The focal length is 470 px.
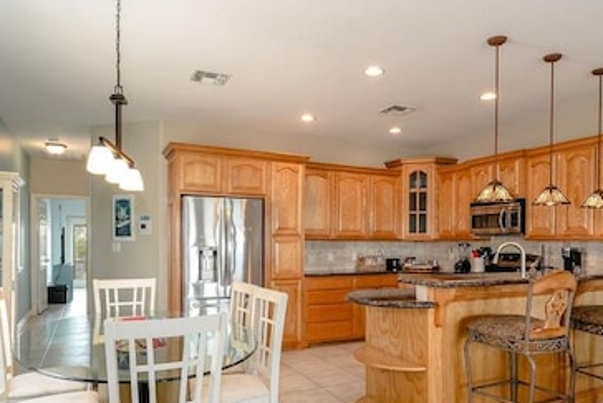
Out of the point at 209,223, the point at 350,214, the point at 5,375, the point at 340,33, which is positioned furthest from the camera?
the point at 350,214

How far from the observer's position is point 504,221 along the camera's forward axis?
200 inches

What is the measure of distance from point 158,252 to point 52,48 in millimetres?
2366

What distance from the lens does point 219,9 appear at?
9.88 feet

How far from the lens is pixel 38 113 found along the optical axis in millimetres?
5599

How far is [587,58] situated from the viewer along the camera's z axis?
11.6ft

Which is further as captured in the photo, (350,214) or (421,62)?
(350,214)

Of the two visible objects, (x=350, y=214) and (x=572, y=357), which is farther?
(x=350, y=214)

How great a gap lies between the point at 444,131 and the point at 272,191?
232 cm

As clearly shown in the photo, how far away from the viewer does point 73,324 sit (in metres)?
3.15

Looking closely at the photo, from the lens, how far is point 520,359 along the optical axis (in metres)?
3.11

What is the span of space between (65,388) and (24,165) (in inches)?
241

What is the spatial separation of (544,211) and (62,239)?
36.7 ft

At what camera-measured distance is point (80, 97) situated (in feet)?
16.0

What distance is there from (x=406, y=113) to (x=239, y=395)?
360 centimetres

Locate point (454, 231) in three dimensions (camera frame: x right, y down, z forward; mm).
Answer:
(1944, 390, 5797)

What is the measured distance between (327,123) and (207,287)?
229cm

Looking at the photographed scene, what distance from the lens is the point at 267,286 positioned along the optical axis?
520 cm

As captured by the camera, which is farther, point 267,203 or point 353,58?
point 267,203

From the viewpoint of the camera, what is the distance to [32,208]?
323 inches

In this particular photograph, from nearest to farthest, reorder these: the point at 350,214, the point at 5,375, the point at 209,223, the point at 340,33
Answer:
the point at 5,375
the point at 340,33
the point at 209,223
the point at 350,214

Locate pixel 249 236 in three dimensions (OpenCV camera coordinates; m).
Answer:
(-0.55, 0.40, 5.15)

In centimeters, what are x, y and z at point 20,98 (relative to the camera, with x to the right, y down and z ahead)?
(-276, -98, 505)
